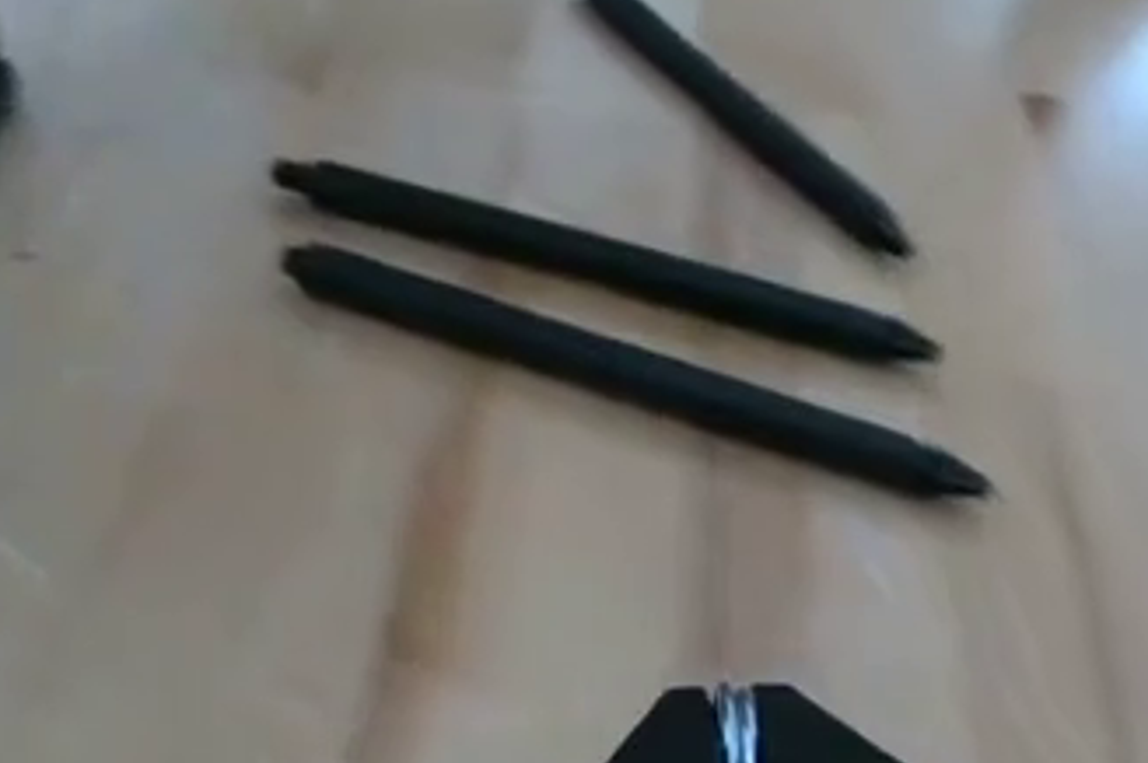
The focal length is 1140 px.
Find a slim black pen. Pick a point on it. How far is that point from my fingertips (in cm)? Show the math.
Where the fingertips would meet: pixel (719, 724), depth ≈ 11.0 cm
Slim black pen: pixel (687, 285), depth ≈ 22.9 cm
Ahead = object depth - fingertip depth = 22.9 - 11.0 = 11.9 cm
Right of the fingertips ≈ 0.5 cm
Down from the fingertips ≈ -6.8 cm
Distance = sqrt(ahead^2 + right^2 + down^2) = sqrt(11.9^2 + 0.5^2 + (-6.8)^2) = 13.7 cm
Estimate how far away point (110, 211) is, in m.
0.23
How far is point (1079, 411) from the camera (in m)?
0.23
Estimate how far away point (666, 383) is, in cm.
20.8
